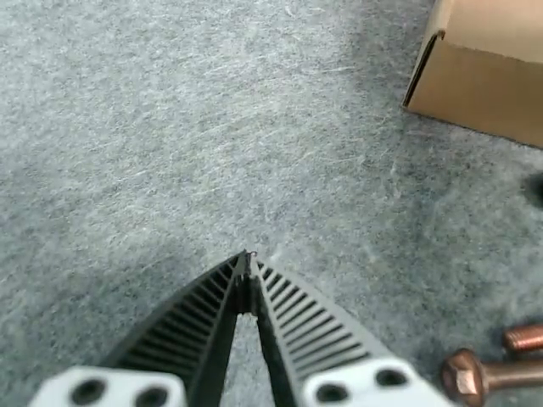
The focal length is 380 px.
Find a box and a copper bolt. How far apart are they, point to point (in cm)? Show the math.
Box: at (478, 76), depth ≈ 16.9 cm
Copper bolt: at (468, 379), depth ≈ 13.6 cm
Gap across the image ≈ 12.0 cm
Depth gap = 16.9 - 13.6 = 3.3 cm
Straight-line distance = sqrt(gap across the image^2 + depth gap^2) = sqrt(12.0^2 + 3.3^2) = 12.4 cm
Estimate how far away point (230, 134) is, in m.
0.207
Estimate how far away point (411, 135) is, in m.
0.201
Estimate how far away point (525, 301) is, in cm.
16.1
